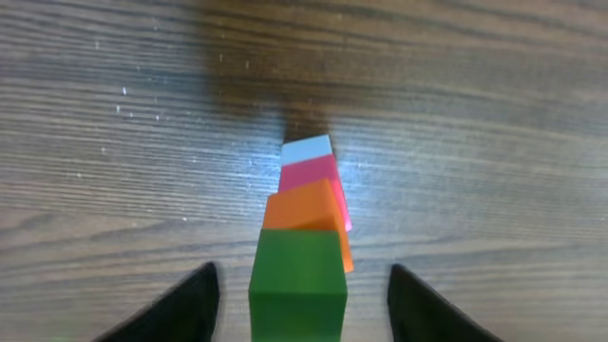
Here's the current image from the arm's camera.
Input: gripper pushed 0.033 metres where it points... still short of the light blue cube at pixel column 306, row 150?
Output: Yes.
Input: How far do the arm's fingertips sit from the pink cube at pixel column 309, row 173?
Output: The separation between the fingertips and the pink cube at pixel column 309, row 173 measures 4.8 centimetres.
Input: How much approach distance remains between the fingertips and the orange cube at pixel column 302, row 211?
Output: Moving straight along its axis, the tool tip reaches the level of the orange cube at pixel column 302, row 211 after 1.7 centimetres.
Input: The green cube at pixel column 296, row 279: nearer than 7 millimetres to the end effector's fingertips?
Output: No.
